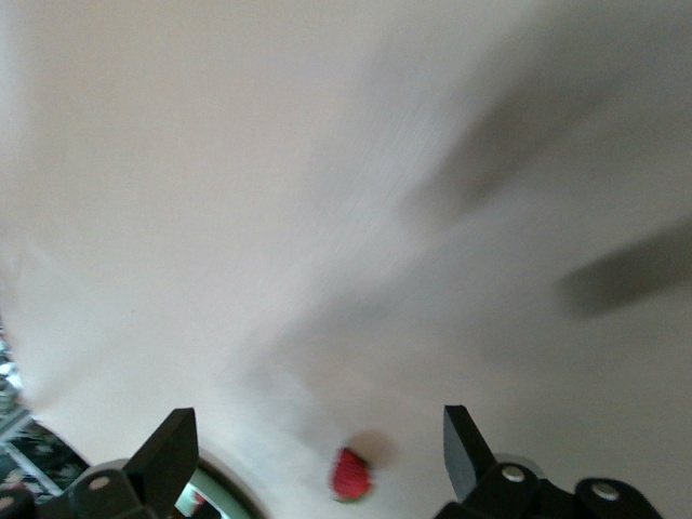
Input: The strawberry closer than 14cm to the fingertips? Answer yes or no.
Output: No.
